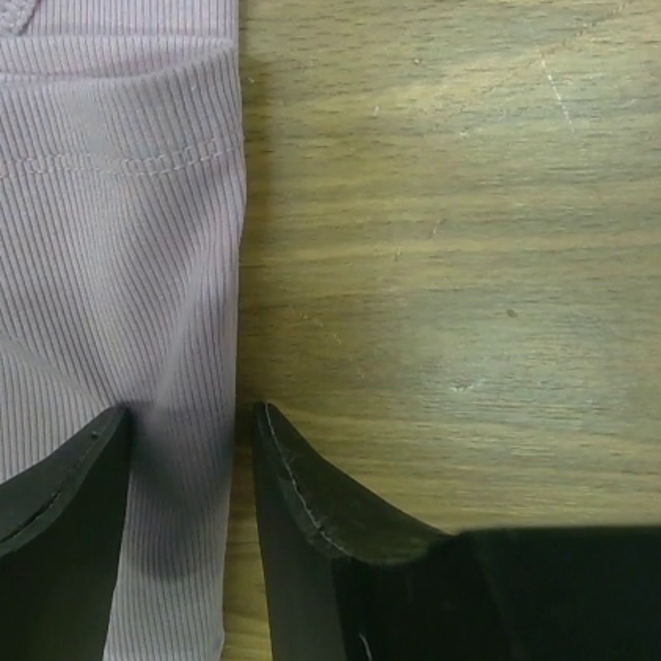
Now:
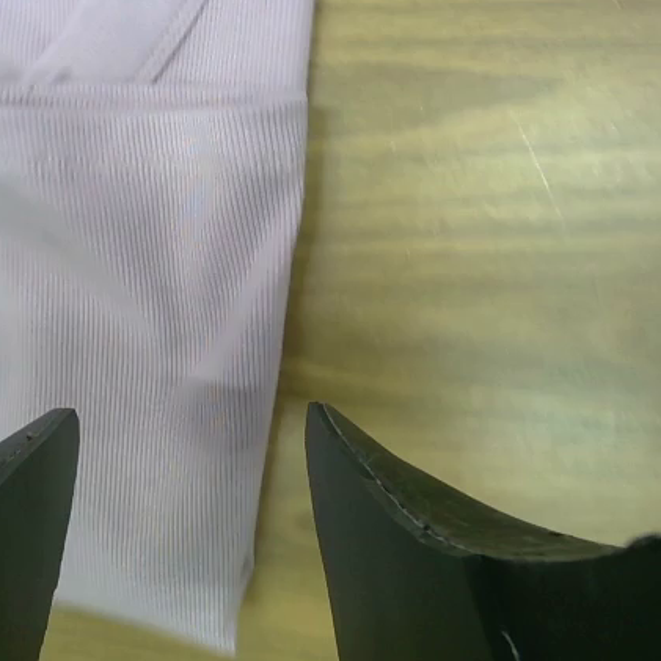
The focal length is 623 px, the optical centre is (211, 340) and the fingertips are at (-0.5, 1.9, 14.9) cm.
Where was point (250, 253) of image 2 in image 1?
[180, 268]
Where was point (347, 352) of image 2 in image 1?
[322, 387]
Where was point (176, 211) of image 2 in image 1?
[71, 219]
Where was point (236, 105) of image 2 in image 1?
[139, 66]
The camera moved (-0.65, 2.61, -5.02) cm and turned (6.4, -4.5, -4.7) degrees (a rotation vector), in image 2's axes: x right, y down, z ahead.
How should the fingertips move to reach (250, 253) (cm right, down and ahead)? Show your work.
Match in image 1: (180, 268)
Lens distortion: small
Without the rotation = (180, 268) rotated by (-6.4, 4.5, 4.7) degrees = (232, 338)
Shift in y = 338 − 253 = 85 px
Pixels from centre = 338 − 340 = -2 px
Depth = (focal length × move down − pixels from centre × move ahead) ÷ shift = (623 × 2.61 − (-2) × (-5.02)) ÷ 85 = (1626.03 − 10.04) ÷ 85 = 1615.99 ÷ 85 = 19.0 cm
Right of the camera = (x − centre x) × depth ÷ focal length = (250 − 211) × 19.0 ÷ 623 = 1.2 cm
Down from the camera = (y − centre y) × depth ÷ focal length = (253 − 340) × 19.0 ÷ 623 = -2.7 cm
From the fingertips = (right, down, depth) − fingertips = (1.2, -2.7, 19.0) − (-0.5, 1.9, 14.9) = (1.7, -4.6, 4.1) cm
If I closed now, would that point be between the fingertips? no
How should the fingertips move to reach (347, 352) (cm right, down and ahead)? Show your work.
Match in image 1: (322, 387)
Lens distortion: small
Without the rotation = (322, 387) rotated by (-6.4, 4.5, 4.7) degrees = (368, 471)
Shift in y = 471 − 352 = 119 px
Pixels from centre = 471 − 340 = 131 px
Depth = (focal length × move down − pixels from centre × move ahead) ÷ shift = (623 × 2.61 − 131 × (-5.02)) ÷ 119 = (1626.03 − (-657.62)) ÷ 119 = 2283.65 ÷ 119 = 19.2 cm
Right of the camera = (x − centre x) × depth ÷ focal length = (347 − 211) × 19.2 ÷ 623 = 4.2 cm
Down from the camera = (y − centre y) × depth ÷ focal length = (352 − 340) × 19.2 ÷ 623 = 0.4 cm
From the fingertips = (right, down, depth) − fingertips = (4.2, 0.4, 19.2) − (-0.5, 1.9, 14.9) = (4.7, -1.5, 4.3) cm
If I closed now, would that point be between the fingertips? no
